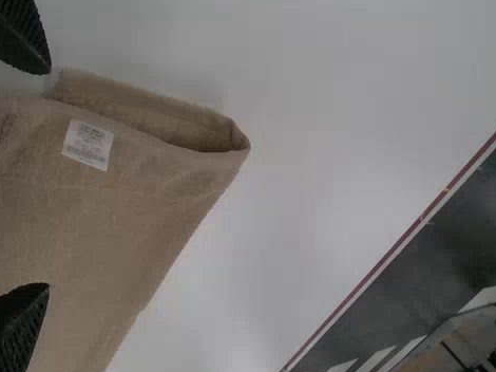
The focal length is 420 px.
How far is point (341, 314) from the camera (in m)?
3.478
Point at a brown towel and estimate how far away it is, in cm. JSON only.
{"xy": [87, 229], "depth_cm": 30.2}
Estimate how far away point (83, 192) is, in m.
0.282
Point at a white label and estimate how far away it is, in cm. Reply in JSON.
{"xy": [87, 144], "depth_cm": 26.0}
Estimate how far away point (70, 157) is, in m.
0.262
